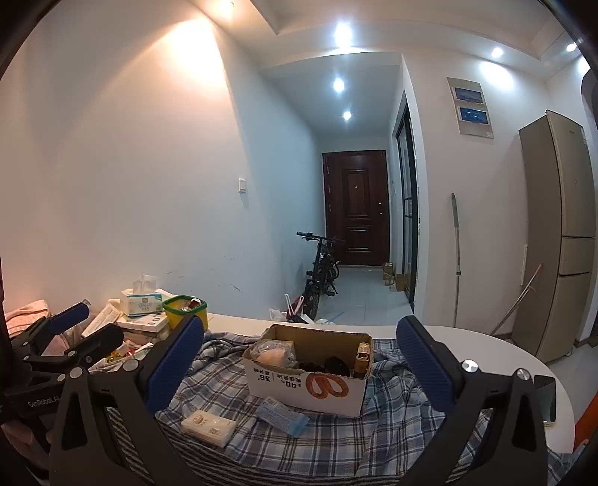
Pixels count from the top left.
Need depth of the white cardboard box at 307,385 from the camera.

31.7 centimetres

Tell me the distance between the camera and the white tissue pack at 209,423.

26.3 centimetres

Depth of the plaid cloth at 336,434 from the viewer?

26.7 centimetres

Please tell me whether the blue packet at 283,413 or point 239,378 is farther from the camera.

point 239,378

